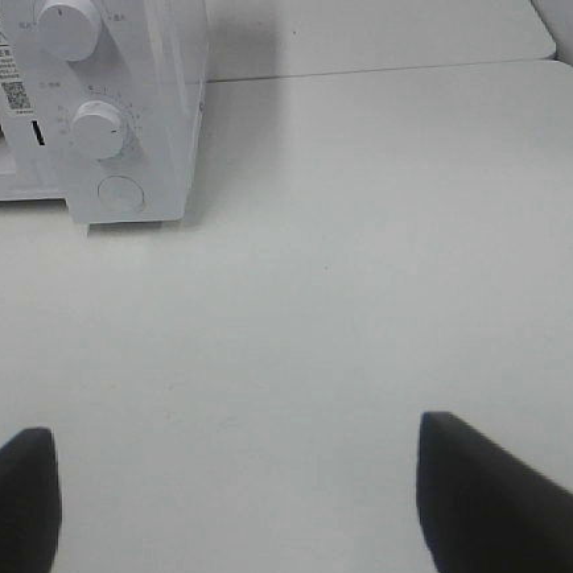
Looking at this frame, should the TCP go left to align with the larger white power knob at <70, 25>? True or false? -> True
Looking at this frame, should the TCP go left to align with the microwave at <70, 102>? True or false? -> True
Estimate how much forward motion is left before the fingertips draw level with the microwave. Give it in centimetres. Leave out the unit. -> 38.0
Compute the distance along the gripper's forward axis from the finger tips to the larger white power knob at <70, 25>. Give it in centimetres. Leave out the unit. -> 34.1
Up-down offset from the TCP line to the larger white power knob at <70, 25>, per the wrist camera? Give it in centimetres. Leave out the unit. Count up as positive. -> 8.5
